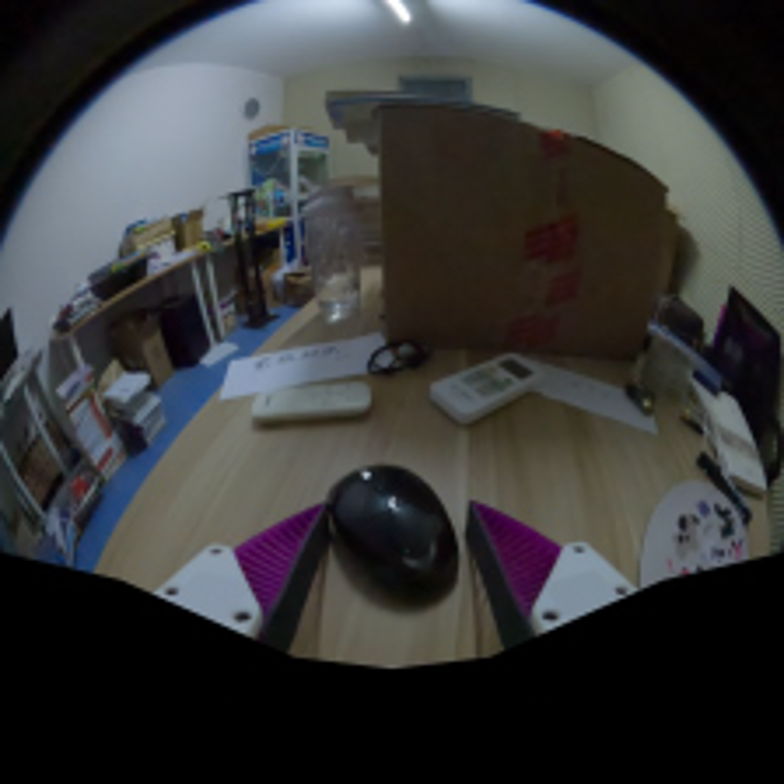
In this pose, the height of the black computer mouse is 4.1 cm.
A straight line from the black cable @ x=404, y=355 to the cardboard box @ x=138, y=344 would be 195.2 cm long.
